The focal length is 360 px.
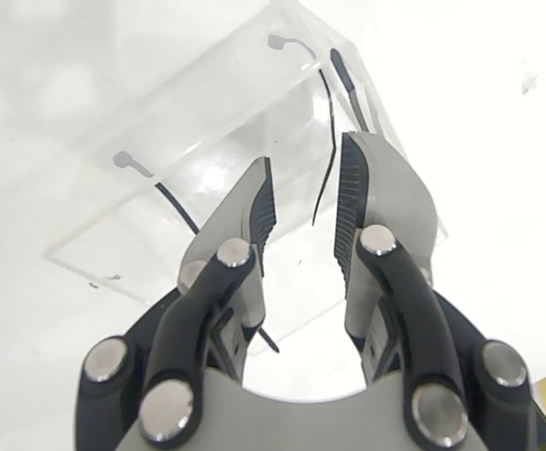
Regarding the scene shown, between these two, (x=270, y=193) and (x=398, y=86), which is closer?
(x=270, y=193)

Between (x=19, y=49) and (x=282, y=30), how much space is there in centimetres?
7.5

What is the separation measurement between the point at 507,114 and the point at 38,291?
222mm

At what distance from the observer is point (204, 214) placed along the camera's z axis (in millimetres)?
156

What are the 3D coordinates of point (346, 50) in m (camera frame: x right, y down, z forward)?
(0.026, -0.062, 0.115)

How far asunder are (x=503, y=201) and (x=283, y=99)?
0.499 feet

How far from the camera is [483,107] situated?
145 mm

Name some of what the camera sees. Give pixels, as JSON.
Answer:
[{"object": "clear acrylic stand", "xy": [212, 99]}]

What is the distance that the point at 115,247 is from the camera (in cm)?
15.9

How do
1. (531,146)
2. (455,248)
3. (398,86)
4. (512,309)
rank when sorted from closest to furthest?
(398,86), (531,146), (455,248), (512,309)

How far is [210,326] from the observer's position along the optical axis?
7.8cm

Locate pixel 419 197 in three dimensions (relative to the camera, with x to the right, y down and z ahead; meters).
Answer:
(0.039, -0.008, 0.093)

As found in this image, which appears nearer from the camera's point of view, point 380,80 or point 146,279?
point 380,80

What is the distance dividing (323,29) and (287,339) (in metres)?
0.19

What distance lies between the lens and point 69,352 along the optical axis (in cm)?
20.1

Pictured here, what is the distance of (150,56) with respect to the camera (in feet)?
0.35

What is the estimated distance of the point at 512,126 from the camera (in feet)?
0.51

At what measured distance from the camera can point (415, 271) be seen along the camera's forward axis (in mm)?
81
